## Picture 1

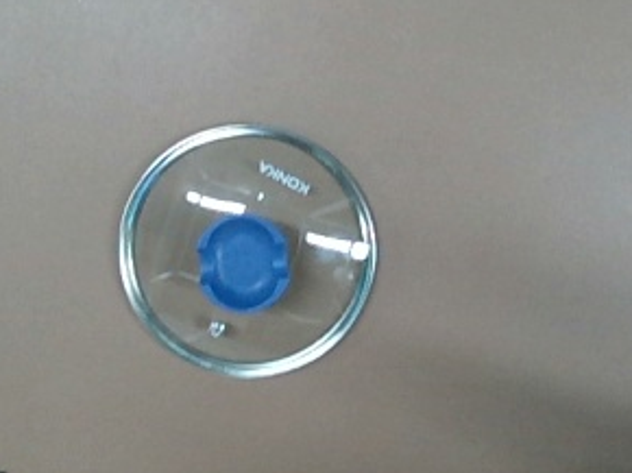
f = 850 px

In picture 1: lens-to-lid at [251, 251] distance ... 52.1 cm.
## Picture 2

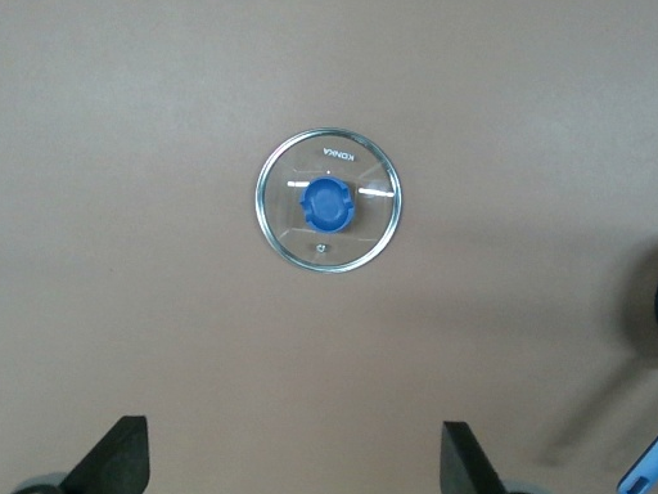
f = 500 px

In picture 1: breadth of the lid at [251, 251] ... 17.3 cm.
